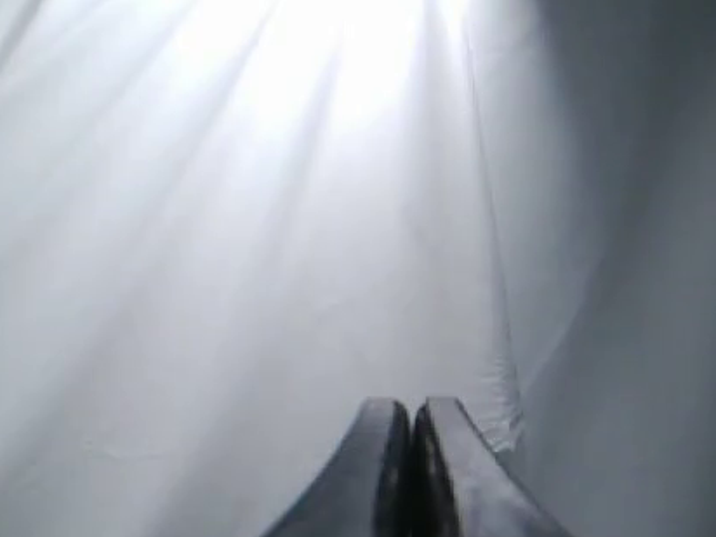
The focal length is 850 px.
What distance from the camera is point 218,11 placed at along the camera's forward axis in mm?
1003

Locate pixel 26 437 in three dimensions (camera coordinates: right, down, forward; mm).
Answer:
(-382, 195, 1017)

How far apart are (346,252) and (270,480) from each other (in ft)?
0.904

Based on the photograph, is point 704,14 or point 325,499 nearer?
point 325,499

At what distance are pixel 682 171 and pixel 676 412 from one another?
272 mm

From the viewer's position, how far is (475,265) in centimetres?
97.5

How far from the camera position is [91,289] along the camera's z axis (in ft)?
3.334

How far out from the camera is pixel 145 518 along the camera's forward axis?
1003mm

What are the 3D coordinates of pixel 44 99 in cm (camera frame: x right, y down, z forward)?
(-36.5, -19.7, 102.4)

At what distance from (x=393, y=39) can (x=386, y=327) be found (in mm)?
332

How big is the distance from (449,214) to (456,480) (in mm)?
900

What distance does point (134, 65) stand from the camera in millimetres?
1014

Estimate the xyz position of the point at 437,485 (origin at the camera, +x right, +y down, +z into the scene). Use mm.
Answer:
(8, 23, 90)

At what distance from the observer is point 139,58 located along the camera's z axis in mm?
1013

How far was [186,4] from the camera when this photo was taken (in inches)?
39.63

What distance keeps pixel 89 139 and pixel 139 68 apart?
0.102 metres

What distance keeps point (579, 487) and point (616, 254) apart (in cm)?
26.9

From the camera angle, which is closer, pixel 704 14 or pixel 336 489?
pixel 336 489

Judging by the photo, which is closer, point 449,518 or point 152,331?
point 449,518

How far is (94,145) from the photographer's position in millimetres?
1019

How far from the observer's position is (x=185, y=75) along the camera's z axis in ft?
3.308
